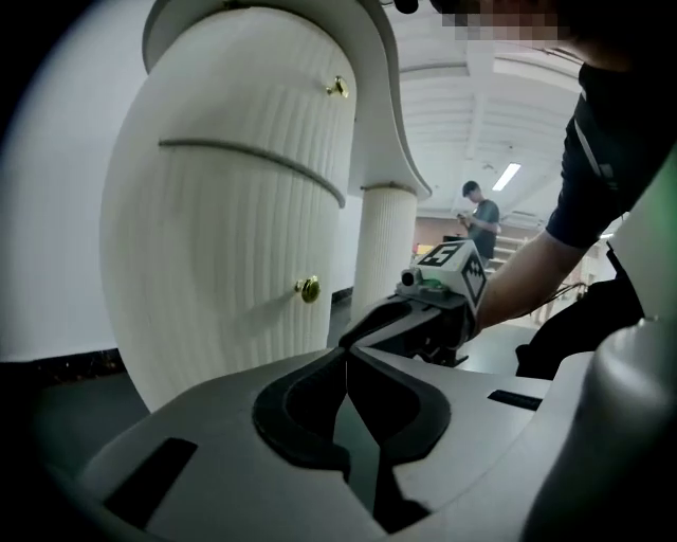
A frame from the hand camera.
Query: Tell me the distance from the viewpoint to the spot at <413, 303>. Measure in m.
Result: 0.178 metres
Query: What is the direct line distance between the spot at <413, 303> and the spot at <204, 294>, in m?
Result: 0.205 metres
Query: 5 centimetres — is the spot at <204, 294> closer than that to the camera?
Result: no
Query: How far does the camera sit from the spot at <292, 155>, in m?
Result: 0.118 metres
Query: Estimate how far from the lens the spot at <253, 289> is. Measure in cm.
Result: 12.4 centimetres
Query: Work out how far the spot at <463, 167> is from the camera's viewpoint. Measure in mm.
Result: 2669 millimetres
